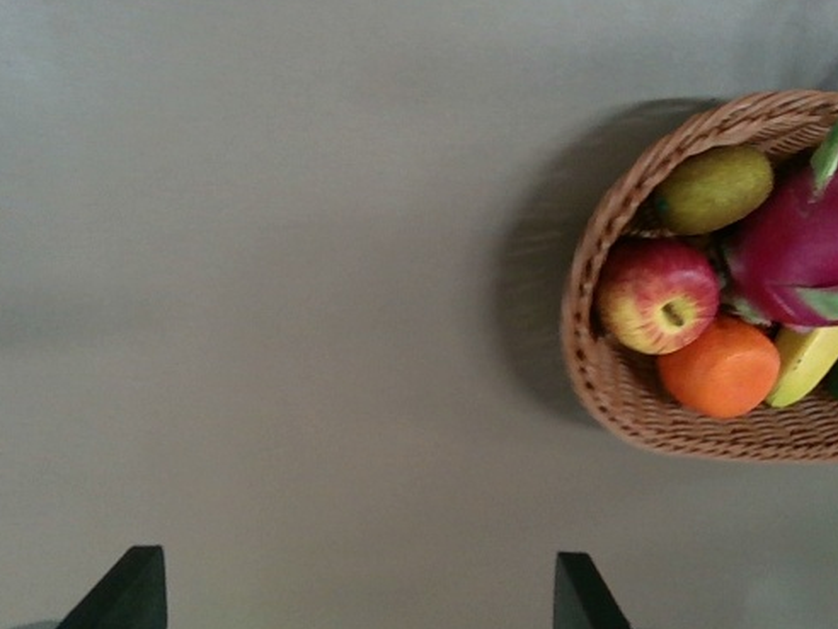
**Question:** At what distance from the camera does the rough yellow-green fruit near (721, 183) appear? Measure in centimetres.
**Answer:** Its depth is about 37.7 centimetres.

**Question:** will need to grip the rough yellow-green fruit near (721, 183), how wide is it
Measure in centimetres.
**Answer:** That'd be about 4.4 centimetres.

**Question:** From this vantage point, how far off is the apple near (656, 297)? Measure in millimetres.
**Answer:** It's 393 millimetres away.

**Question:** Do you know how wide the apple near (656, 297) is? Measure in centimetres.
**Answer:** Best guess: 7.1 centimetres.

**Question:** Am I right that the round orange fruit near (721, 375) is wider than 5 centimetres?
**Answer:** yes

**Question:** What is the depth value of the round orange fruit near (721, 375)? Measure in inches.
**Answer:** Approximately 16.6 inches.

